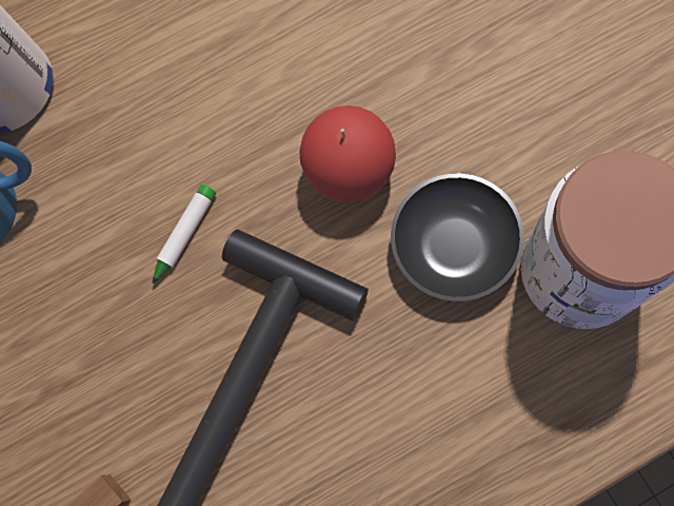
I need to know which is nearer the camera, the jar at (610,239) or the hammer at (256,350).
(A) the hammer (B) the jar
(B)
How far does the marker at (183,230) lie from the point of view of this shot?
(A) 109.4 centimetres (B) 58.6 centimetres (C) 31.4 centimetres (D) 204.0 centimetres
(B)
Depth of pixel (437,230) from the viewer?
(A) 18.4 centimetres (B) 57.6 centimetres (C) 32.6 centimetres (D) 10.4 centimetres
(B)
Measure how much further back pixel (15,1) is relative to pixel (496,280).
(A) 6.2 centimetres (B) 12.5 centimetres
(B)
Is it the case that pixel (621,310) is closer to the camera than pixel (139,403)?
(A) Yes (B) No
(A)
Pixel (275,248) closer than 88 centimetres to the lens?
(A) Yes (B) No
(A)
